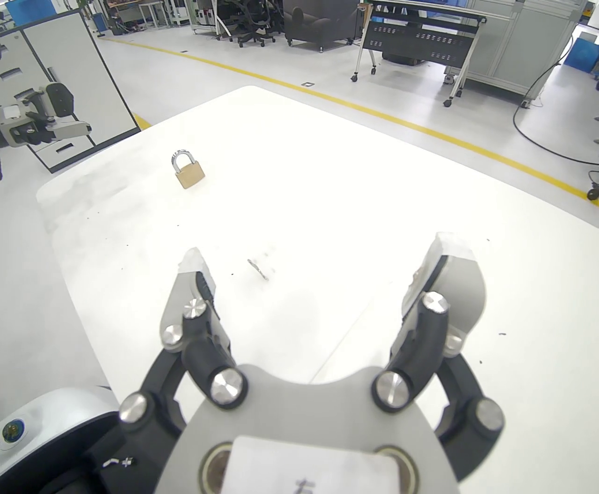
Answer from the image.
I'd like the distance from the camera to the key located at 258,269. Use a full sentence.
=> The key located at 258,269 appears at a camera distance of 290 millimeters.
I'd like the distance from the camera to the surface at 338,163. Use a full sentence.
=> The surface at 338,163 appears at a camera distance of 425 millimeters.
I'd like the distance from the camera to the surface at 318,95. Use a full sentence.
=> The surface at 318,95 appears at a camera distance of 2275 millimeters.
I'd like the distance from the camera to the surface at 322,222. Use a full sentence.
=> The surface at 322,222 appears at a camera distance of 336 millimeters.
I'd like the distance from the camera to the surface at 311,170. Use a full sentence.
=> The surface at 311,170 appears at a camera distance of 414 millimeters.
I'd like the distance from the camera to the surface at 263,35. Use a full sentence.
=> The surface at 263,35 appears at a camera distance of 3983 millimeters.
